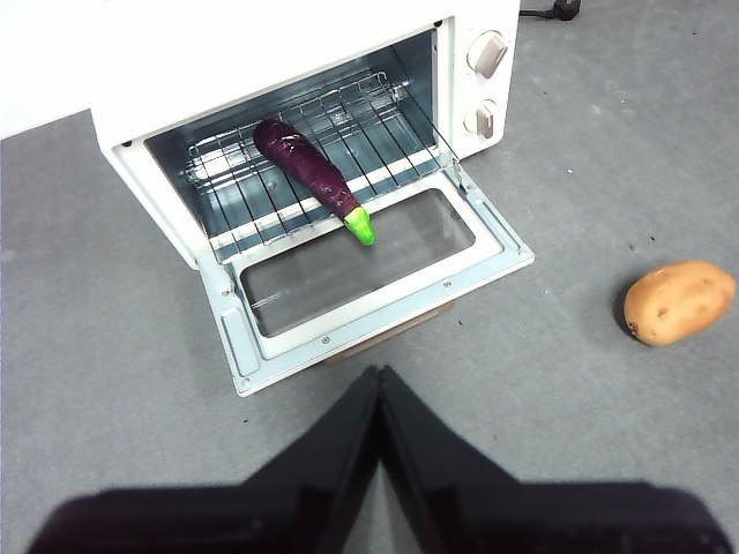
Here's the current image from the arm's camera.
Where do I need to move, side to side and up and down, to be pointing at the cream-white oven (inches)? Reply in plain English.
To center the cream-white oven on the tool axis, the gripper moves 3.2 inches left and 3.5 inches up.
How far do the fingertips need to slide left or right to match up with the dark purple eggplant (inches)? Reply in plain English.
Lining my fingers up with the dark purple eggplant takes a sideways move of 2.5 inches left.
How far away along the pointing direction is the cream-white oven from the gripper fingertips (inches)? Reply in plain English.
Looking down the gripper's axis, the fingertips are behind the cream-white oven by 13.7 inches.
